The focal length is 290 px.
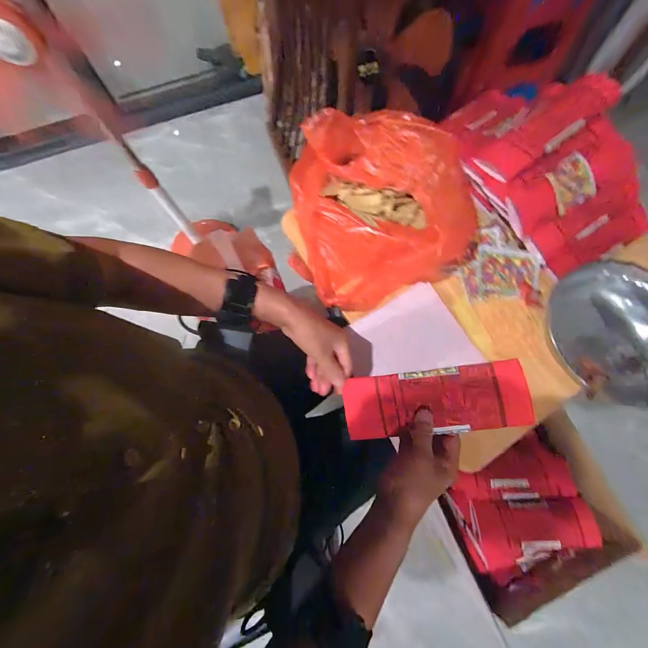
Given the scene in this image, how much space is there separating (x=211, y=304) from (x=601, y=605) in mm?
1544

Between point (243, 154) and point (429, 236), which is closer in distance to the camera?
point (429, 236)

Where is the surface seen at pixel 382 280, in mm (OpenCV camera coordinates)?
(102, -76, 506)

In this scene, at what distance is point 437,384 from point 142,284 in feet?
1.215

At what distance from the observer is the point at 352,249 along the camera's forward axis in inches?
19.87

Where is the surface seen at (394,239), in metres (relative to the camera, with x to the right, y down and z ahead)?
(0.115, -0.138, 0.474)

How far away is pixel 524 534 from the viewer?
0.567 metres

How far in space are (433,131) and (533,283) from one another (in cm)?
31.5

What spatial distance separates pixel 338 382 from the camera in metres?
0.393

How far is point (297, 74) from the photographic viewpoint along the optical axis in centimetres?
110.4

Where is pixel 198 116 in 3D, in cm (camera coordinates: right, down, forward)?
(-58.8, -97.3, 136.2)

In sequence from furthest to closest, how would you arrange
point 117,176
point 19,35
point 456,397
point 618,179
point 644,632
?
1. point 644,632
2. point 117,176
3. point 618,179
4. point 19,35
5. point 456,397

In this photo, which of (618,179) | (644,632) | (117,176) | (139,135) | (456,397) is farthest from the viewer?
(139,135)

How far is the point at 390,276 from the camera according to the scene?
50.1 cm

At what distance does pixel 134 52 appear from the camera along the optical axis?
1259mm

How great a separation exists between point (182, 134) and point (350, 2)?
81.9 cm

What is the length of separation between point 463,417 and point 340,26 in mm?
1194

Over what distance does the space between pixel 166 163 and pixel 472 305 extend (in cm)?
134.8

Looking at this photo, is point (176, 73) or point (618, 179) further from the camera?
point (176, 73)

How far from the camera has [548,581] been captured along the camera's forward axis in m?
0.575

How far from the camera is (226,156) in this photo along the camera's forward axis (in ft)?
4.196

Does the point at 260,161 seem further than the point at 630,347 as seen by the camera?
Yes

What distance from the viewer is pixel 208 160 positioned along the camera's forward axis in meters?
1.273
